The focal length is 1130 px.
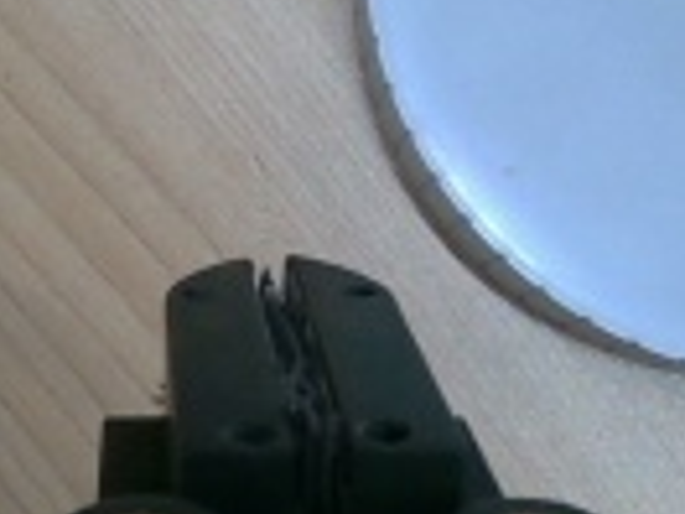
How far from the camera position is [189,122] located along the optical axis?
237 millimetres

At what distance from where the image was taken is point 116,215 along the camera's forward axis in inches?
9.21

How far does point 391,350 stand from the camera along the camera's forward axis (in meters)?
0.10

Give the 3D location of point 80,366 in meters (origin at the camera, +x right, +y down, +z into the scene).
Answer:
(-0.055, 0.023, 0.230)

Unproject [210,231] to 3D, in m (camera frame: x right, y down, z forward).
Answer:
(-0.028, -0.005, 0.236)

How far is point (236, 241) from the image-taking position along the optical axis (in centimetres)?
23.6

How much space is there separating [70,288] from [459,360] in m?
0.08

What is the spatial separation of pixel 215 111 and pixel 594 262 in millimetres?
82

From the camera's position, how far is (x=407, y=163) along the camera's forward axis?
240 mm

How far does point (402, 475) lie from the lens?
8.1 centimetres

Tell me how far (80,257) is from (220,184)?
0.109ft

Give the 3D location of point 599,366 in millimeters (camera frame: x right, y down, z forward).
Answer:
(51, 22, 240)

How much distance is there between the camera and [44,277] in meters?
0.23

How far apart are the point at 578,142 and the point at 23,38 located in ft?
0.38

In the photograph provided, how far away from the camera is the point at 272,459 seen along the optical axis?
8.0cm

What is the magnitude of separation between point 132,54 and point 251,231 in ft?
0.15

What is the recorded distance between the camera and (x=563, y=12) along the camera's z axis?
235 mm

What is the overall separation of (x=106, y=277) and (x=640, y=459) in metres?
0.12
